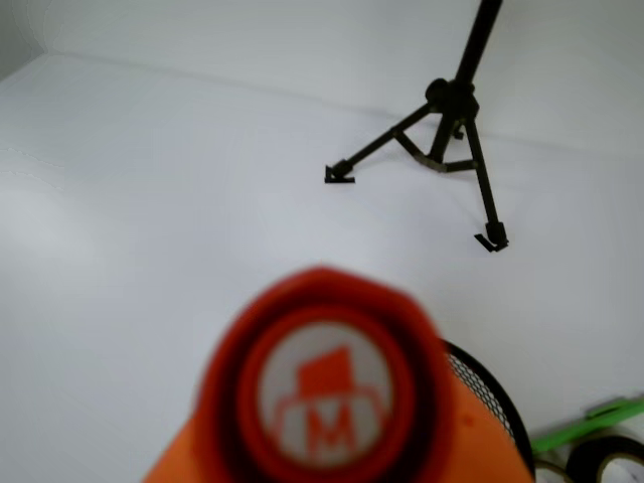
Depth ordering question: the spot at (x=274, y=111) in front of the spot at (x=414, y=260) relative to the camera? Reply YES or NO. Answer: NO
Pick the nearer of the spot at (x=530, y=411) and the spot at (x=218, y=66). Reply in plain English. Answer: The spot at (x=530, y=411), I think.
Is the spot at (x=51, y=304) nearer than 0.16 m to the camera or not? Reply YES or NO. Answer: NO
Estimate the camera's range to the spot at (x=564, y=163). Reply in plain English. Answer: It's roughly 0.376 m from the lens.
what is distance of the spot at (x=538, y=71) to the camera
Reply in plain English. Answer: I'd say 0.342 m.
